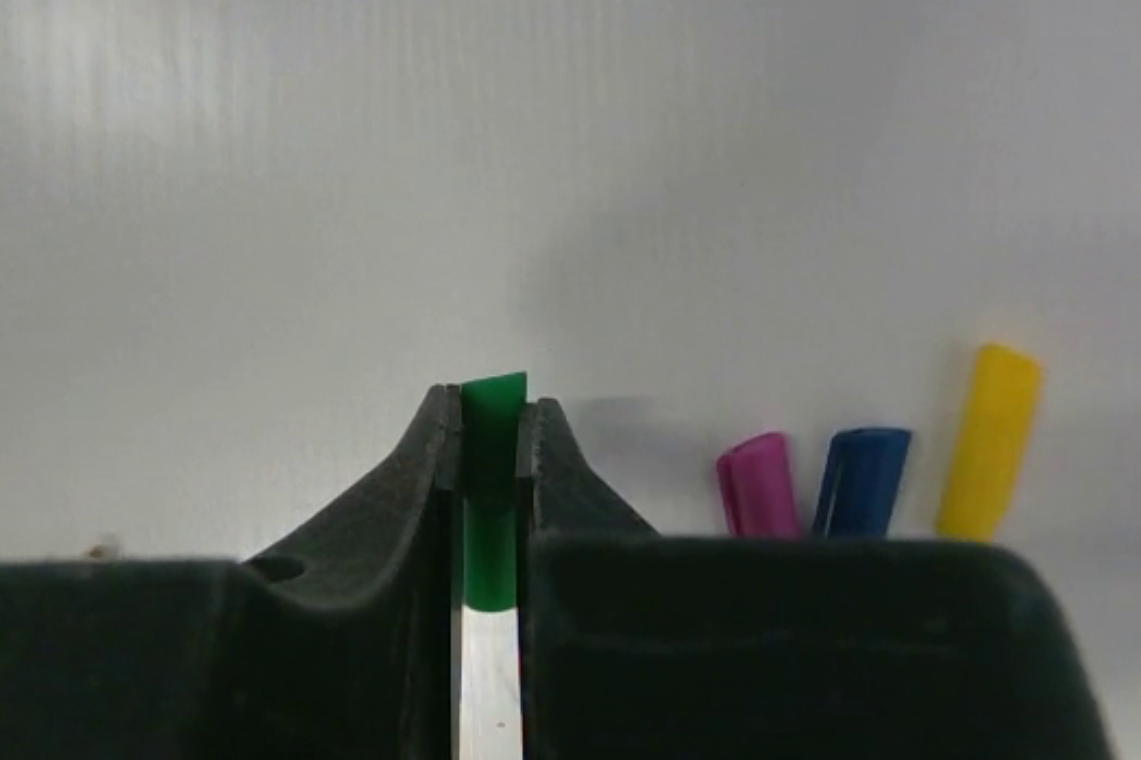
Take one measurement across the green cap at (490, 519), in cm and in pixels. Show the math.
Actual span ~ 3.7 cm
Edge pixels: (488, 611), (494, 378)
Span in the image = sqrt((494 - 488)**2 + (611 - 378)**2) = 233 px
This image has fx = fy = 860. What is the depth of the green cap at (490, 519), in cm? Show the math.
Distance = focal length * actual span / span in the image = 860 * 3.7 / 233 = 13.7 cm
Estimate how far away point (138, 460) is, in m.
0.190
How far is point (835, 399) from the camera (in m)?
0.181
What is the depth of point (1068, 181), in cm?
17.5
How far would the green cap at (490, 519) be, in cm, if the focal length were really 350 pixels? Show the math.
Distance = focal length * actual span / span in the image = 350 * 3.7 / 233 = 5.6 cm
